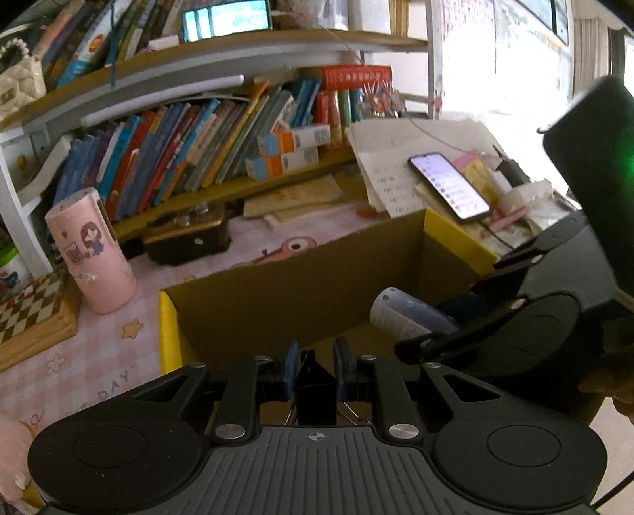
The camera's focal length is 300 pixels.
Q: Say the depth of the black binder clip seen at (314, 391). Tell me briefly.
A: The black binder clip seen at (314, 391) sits 0.112 metres from the camera.
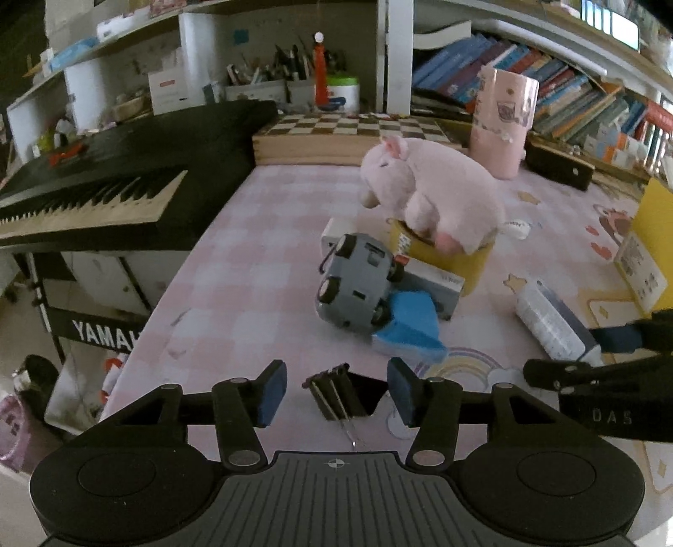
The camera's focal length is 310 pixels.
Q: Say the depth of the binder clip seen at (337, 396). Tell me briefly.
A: The binder clip seen at (337, 396) sits 0.156 metres from the camera.
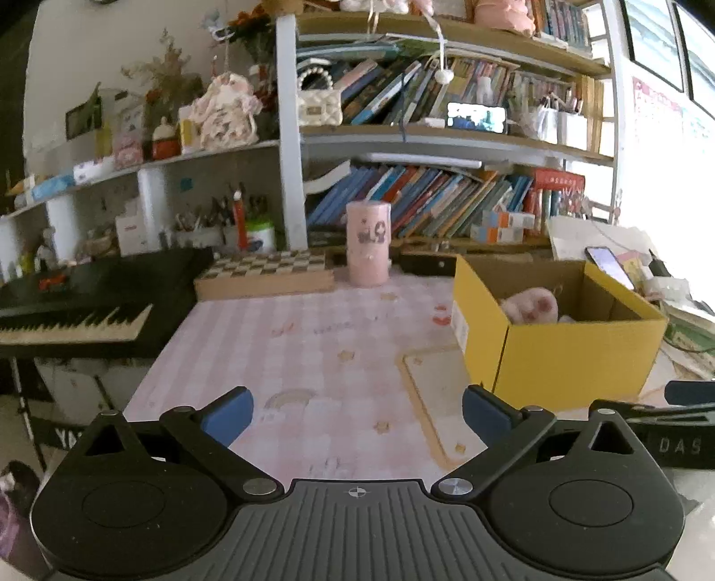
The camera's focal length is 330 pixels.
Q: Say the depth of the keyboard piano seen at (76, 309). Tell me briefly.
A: The keyboard piano seen at (76, 309) sits 0.566 metres from the camera.
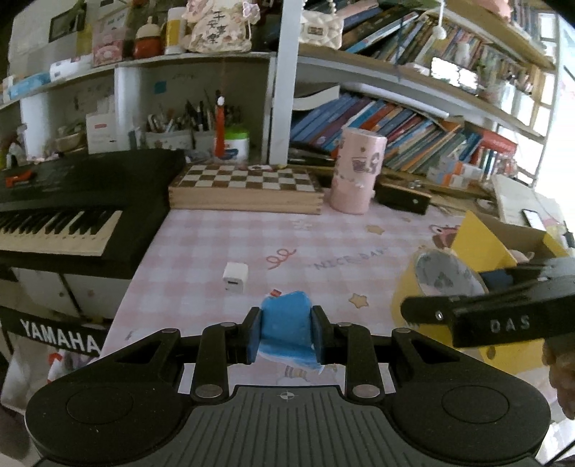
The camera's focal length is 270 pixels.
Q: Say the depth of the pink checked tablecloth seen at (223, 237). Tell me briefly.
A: The pink checked tablecloth seen at (223, 237) sits 0.412 metres from the camera.
